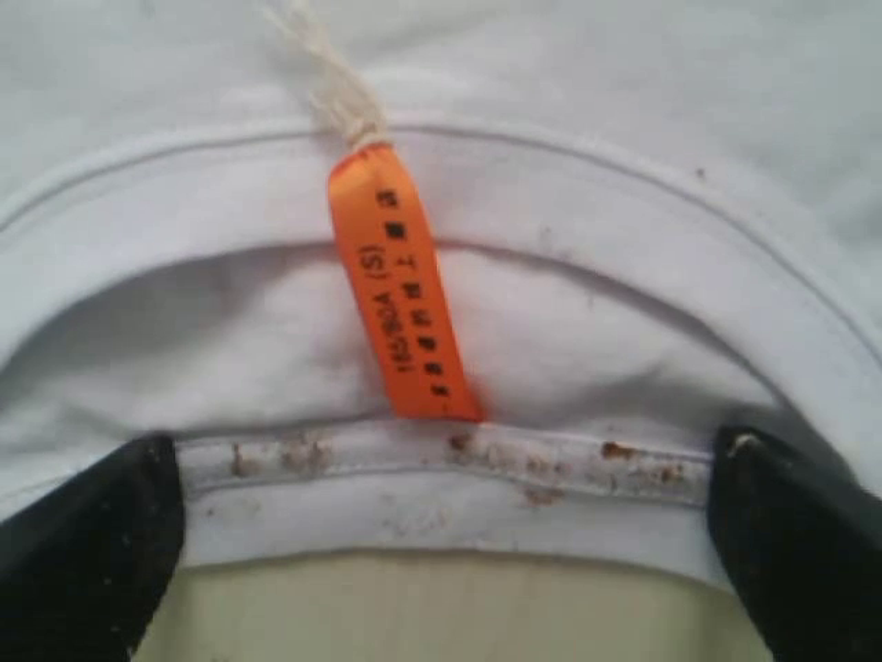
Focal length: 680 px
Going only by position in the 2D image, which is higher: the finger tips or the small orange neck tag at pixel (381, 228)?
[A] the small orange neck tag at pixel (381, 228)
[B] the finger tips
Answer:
[A]
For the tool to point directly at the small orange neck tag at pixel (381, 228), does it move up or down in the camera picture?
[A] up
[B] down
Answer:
[A]
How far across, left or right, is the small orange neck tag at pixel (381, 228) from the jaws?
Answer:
left: 1.1 cm
